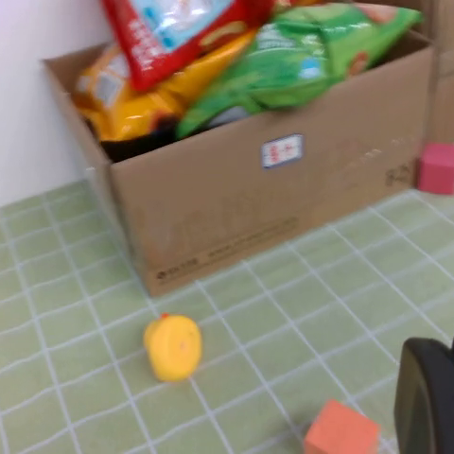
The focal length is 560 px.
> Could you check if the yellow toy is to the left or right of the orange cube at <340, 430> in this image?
left
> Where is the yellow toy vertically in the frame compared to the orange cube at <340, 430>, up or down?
up
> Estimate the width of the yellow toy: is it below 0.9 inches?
no
